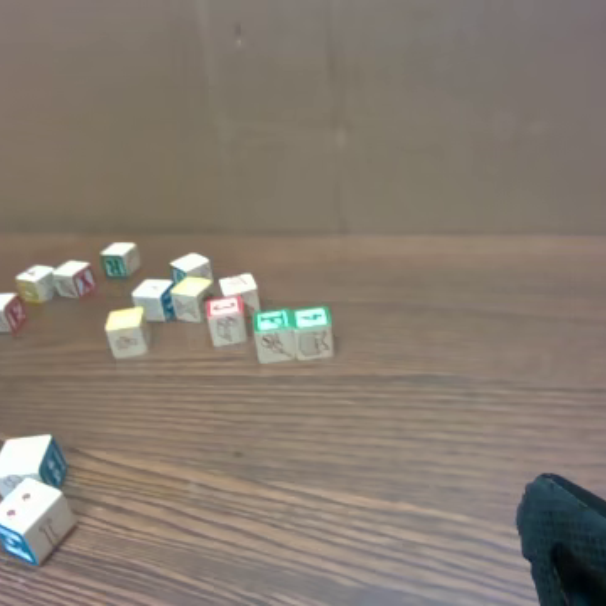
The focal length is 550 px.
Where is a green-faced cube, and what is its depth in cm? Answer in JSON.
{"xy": [313, 339], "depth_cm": 42.7}
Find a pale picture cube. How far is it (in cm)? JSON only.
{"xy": [29, 520], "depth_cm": 29.4}
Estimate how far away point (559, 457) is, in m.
0.317
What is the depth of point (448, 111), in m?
0.547
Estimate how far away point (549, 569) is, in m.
0.086
